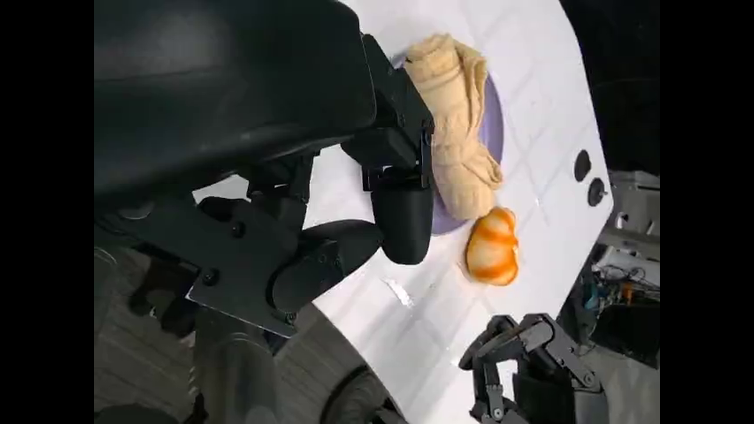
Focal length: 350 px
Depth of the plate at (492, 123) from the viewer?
Around 40.8 cm.
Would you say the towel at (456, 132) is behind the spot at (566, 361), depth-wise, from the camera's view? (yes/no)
Yes.
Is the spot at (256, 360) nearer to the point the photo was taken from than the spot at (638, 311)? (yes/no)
Yes.
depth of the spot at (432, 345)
Around 43.9 cm.
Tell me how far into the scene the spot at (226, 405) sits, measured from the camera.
Around 41.1 cm.
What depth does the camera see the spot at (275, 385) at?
Around 46.6 cm.
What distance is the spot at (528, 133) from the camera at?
Around 48.8 cm.
